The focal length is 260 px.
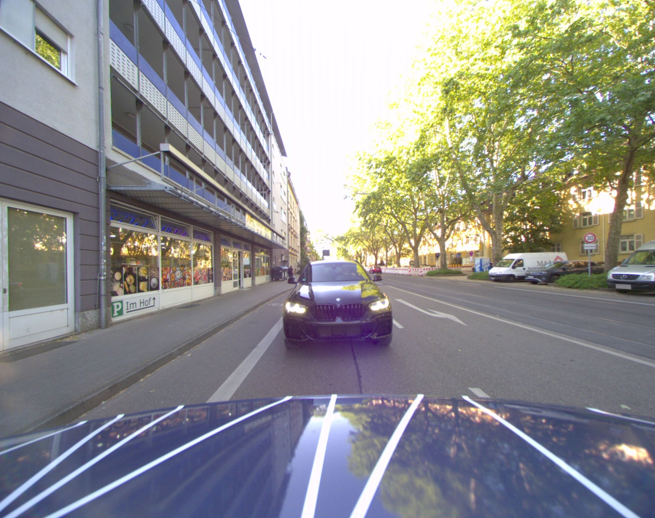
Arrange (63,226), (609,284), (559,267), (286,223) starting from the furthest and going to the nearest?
1. (286,223)
2. (559,267)
3. (609,284)
4. (63,226)

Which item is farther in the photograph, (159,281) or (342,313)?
(159,281)

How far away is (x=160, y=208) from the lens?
730 cm

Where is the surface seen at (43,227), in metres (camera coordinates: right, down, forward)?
(-5.23, -0.58, 4.90)

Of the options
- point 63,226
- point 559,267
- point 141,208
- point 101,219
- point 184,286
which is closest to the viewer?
point 63,226

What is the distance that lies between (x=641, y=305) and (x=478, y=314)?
682 centimetres

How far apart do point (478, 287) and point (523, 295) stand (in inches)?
179

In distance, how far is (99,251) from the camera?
18.7 ft

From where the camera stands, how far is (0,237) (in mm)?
4222

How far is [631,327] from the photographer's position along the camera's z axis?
5901mm

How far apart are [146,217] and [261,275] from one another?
45.6ft

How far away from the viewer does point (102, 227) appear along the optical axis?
593 cm

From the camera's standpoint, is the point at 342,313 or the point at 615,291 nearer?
the point at 342,313

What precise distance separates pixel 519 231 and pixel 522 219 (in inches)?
83.2

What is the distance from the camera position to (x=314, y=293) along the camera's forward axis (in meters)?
5.06

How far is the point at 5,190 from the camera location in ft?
13.8

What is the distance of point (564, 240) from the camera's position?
28949 millimetres

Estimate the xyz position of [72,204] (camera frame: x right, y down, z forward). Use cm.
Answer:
(-506, -108, 527)

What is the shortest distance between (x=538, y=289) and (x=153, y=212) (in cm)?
1978

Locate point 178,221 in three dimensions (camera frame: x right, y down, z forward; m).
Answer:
(-5.10, -1.29, 8.98)

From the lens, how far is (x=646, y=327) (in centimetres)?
581

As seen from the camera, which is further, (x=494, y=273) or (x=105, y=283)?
(x=494, y=273)

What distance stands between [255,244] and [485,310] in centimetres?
1519
